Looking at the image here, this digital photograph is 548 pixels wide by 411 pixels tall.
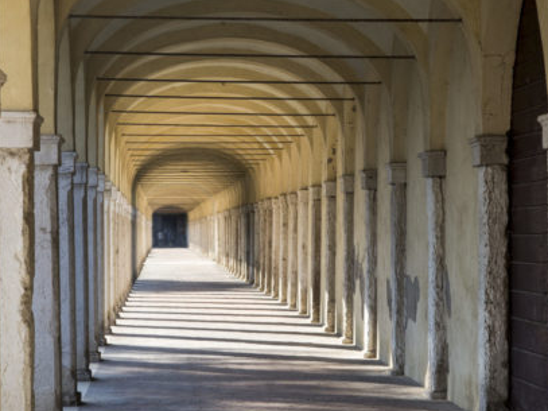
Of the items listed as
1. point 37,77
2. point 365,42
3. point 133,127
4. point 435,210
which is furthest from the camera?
point 133,127

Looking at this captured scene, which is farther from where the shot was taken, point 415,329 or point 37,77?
point 415,329

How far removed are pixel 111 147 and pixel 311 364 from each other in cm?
1124

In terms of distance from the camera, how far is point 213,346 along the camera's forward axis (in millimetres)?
20911

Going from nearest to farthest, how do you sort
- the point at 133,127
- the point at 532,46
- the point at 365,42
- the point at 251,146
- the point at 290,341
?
the point at 532,46 → the point at 365,42 → the point at 290,341 → the point at 133,127 → the point at 251,146

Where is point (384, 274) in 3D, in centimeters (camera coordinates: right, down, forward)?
(172, 107, 1891)

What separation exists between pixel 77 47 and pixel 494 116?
18.2 feet

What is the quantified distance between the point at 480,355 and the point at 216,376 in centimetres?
526

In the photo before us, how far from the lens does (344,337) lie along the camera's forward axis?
73.3 feet

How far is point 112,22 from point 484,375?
757 centimetres

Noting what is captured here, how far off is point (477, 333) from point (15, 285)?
571cm

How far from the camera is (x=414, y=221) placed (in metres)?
16.7

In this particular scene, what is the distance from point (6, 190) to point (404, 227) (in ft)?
30.5

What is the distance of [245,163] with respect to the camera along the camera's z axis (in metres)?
44.6

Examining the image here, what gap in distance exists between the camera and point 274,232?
37477 millimetres

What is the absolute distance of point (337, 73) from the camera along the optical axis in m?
20.8

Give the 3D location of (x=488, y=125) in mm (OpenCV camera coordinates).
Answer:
(2155, -799, 12252)

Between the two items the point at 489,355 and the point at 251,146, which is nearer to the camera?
the point at 489,355

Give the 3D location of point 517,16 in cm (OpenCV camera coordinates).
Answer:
(240, -186, 1204)

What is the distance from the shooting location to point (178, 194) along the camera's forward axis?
77.8 metres

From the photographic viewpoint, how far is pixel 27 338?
28.9 ft

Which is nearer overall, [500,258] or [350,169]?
[500,258]

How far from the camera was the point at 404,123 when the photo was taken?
1739 centimetres
